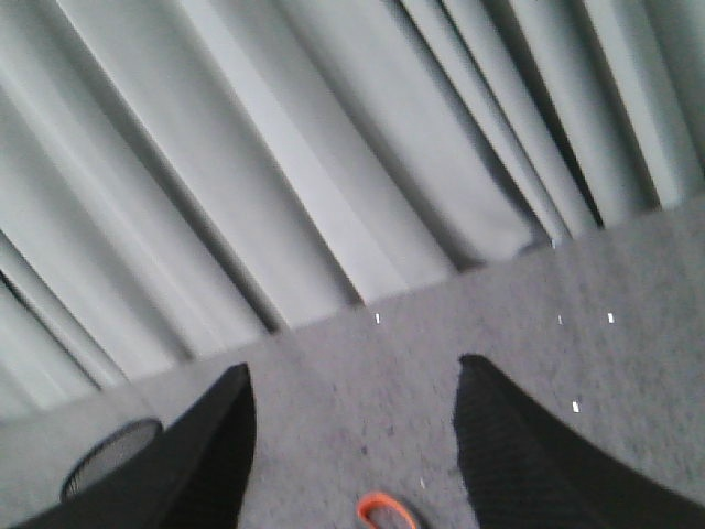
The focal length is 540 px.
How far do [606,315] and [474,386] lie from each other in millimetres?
400

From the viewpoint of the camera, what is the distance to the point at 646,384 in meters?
0.372

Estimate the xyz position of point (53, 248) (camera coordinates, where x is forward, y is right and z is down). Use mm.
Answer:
(760, -424, -6)

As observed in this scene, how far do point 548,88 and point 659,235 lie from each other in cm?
18.7

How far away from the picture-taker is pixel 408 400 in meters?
0.486

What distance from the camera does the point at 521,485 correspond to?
7.8cm

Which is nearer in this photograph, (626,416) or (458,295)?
(626,416)

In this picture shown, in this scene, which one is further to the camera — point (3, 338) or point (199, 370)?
point (3, 338)

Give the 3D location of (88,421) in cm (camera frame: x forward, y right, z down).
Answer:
(80.2, -39.5, 24.8)

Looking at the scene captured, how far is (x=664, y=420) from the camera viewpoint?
34.1 cm

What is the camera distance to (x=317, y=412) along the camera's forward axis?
21.15 inches

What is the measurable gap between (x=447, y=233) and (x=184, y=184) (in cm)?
34.3

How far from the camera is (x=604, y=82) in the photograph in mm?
561

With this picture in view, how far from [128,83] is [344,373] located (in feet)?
1.354

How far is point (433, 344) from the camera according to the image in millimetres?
542

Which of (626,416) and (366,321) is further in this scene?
(366,321)

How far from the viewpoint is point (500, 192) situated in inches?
24.97

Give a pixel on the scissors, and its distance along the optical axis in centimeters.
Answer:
[386,513], 38.6 centimeters
